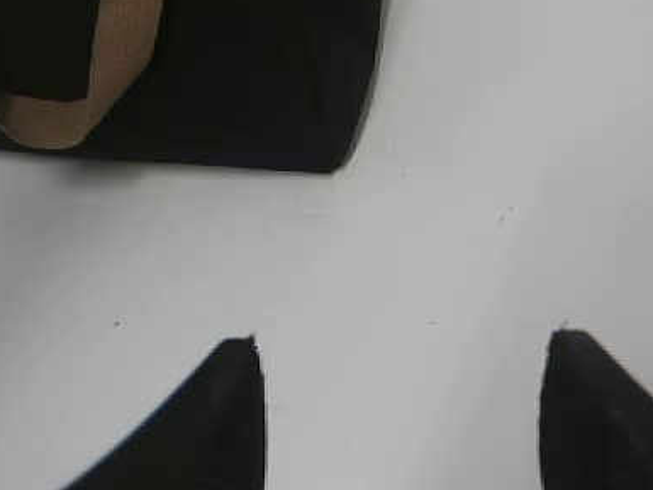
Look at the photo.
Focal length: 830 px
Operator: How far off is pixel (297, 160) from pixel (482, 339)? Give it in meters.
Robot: 0.134
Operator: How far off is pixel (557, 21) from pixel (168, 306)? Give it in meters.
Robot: 0.272
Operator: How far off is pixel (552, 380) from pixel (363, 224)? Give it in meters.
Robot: 0.325
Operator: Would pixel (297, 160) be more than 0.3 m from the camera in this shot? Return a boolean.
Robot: True
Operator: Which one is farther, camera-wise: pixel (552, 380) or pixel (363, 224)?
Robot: pixel (363, 224)
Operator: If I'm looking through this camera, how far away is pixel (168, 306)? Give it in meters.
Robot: 0.428
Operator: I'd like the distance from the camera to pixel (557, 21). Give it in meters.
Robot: 0.476
